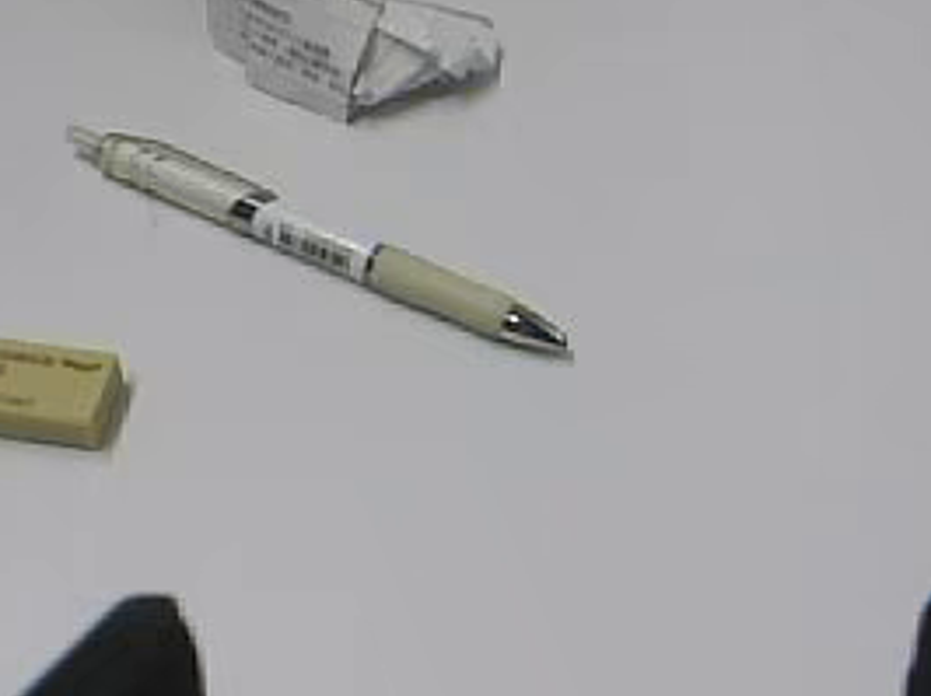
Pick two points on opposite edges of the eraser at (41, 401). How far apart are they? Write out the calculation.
Physical span ≈ 2.2 cm
Edges: (36, 442), (48, 349)
Span in the image = sqrt((48 - 36)^2 + (442 - 349)^2) = 94 px
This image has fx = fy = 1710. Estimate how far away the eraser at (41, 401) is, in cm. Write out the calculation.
Distance from the camera = focal length * physical span / span in the image = 1710 * 2.2 / 94 = 40.0 cm
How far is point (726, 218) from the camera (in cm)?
45.7
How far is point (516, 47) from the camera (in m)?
0.493
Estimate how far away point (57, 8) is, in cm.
49.0
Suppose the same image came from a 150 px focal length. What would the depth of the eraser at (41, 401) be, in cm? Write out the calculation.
Distance from the camera = focal length * physical span / span in the image = 150 * 2.2 / 94 = 3.5 cm
